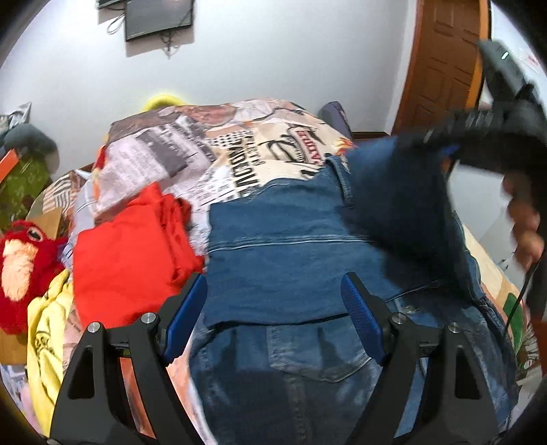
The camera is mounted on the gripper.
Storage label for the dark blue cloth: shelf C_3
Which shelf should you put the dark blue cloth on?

Shelf C_3

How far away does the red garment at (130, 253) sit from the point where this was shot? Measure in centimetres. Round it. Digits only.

27

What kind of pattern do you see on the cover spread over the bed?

It has a dark, swirling floral-style print on a lighter background.

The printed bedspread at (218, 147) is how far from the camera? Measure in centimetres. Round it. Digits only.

52

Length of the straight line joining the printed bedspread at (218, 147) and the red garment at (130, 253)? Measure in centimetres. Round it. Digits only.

36

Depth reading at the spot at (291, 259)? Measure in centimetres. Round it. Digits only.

26

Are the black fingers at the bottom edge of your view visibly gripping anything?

No, nothing is visibly gripped between the black fingers at the bottom edge.

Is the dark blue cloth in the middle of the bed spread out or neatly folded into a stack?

It is spread out over the bed.

